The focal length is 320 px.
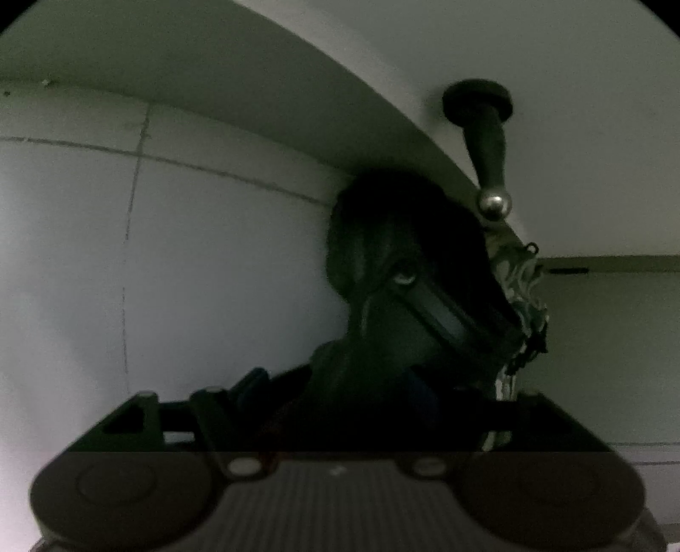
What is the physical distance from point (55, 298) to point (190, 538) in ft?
0.452

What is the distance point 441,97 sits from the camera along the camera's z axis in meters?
0.152

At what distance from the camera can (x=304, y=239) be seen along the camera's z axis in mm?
222

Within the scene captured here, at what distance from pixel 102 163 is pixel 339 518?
175 mm

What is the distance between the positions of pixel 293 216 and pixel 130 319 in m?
0.125

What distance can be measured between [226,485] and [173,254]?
0.442ft

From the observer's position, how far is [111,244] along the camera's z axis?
0.132 meters

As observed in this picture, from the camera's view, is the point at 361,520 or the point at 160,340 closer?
the point at 361,520

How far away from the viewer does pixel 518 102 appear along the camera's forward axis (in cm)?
14.3

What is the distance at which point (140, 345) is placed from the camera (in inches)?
5.69

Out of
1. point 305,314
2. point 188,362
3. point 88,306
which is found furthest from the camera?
point 305,314

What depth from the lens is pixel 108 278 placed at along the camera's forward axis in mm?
132

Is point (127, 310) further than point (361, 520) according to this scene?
Yes

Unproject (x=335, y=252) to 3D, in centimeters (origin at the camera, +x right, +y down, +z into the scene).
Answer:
(0.4, -3.0, 22.2)

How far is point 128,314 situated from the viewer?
140mm

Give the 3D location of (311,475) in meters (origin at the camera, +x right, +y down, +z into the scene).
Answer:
(-0.004, 0.034, 0.054)

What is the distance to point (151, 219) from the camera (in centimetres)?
14.4

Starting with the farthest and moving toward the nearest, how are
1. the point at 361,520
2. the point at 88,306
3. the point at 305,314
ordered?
the point at 305,314 > the point at 88,306 > the point at 361,520

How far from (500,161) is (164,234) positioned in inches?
7.21

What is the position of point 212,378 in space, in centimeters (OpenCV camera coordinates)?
(-6.8, 4.9, 17.4)

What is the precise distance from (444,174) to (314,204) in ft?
0.342

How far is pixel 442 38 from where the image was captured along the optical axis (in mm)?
107
